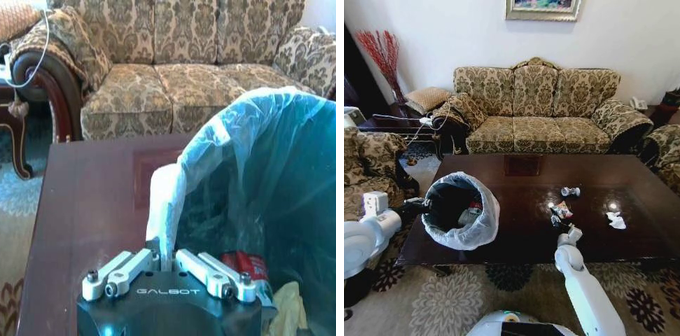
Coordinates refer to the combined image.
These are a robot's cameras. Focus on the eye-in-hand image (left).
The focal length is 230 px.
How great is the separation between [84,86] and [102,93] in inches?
4.13

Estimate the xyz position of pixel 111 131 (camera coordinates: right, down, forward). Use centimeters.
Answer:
(-31.3, -15.3, 124.1)

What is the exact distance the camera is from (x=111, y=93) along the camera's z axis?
1267mm

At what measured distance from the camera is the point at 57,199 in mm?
667

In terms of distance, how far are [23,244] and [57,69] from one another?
2.271 feet

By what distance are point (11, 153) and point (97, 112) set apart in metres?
0.80

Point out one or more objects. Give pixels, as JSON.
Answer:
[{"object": "trash bin", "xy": [286, 203]}]

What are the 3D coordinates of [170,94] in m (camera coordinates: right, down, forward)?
(0.012, -0.329, 1.370)

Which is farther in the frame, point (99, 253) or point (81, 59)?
point (81, 59)

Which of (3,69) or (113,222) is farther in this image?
(3,69)

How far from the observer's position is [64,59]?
113.2 centimetres

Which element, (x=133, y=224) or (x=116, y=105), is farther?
(x=116, y=105)

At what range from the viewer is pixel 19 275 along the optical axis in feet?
3.26

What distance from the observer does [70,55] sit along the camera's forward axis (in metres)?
1.21

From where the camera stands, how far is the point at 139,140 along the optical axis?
94.1 centimetres

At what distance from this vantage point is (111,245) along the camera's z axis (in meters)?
0.58

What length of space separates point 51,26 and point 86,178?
78.7cm

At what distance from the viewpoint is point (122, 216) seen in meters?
0.65
